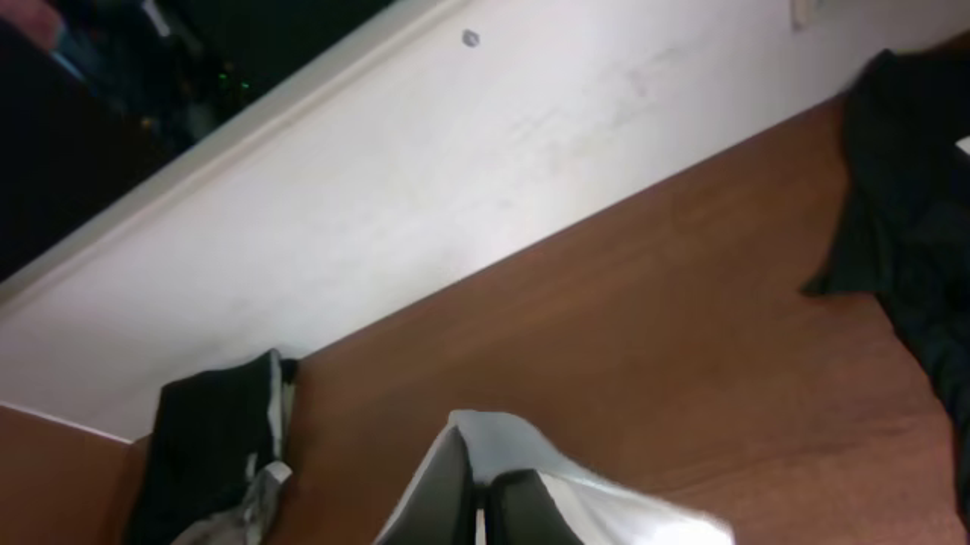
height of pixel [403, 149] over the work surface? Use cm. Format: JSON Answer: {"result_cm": 25.4}
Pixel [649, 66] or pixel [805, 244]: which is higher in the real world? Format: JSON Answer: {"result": "pixel [649, 66]"}
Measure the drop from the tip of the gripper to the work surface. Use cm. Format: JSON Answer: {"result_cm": 47.4}
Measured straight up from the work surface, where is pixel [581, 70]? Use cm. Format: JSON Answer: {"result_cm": 22.4}
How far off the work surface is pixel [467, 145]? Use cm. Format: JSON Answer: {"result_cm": 21.1}
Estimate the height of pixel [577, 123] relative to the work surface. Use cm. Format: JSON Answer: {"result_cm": 15.9}
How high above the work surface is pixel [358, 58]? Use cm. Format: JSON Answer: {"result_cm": 37.5}
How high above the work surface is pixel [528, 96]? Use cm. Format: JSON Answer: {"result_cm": 22.9}
